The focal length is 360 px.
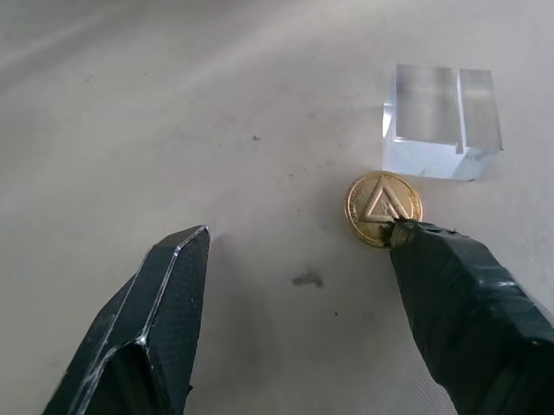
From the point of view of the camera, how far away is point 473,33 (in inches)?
5.32

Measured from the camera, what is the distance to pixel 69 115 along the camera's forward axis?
123 millimetres

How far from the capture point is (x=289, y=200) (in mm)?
107

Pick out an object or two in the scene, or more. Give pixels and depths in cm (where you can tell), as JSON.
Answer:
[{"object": "gold coin", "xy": [384, 208], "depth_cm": 10.5}, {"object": "clear holder", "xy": [444, 121]}]

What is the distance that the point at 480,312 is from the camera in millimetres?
63

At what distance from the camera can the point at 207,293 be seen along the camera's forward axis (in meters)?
0.10

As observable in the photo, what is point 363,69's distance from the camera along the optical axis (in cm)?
12.9

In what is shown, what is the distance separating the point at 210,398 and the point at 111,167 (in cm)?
7.5

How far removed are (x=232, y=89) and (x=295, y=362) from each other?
9.0 cm

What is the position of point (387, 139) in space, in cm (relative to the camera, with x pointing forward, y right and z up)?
(11.1, 3.3, 2.1)

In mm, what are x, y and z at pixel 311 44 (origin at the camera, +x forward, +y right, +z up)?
(135, 13, 61)

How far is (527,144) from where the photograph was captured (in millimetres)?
112

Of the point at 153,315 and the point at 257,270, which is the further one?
the point at 257,270

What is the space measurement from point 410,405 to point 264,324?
3.7cm

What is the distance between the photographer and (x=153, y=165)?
114 mm

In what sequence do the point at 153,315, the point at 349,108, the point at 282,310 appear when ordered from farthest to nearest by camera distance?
the point at 349,108, the point at 282,310, the point at 153,315

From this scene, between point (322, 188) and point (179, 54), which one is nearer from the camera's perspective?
point (322, 188)

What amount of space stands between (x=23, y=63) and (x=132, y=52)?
4.3cm
